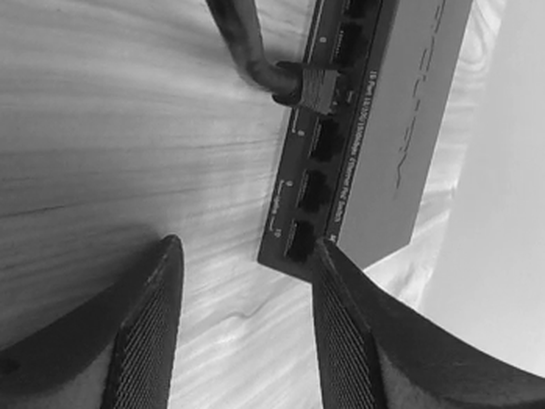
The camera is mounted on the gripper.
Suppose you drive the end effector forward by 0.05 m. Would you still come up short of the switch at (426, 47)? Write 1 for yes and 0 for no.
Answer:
1
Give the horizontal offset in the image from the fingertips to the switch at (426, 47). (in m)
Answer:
0.062 m to the right
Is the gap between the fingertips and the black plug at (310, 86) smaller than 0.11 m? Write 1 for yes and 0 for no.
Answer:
1
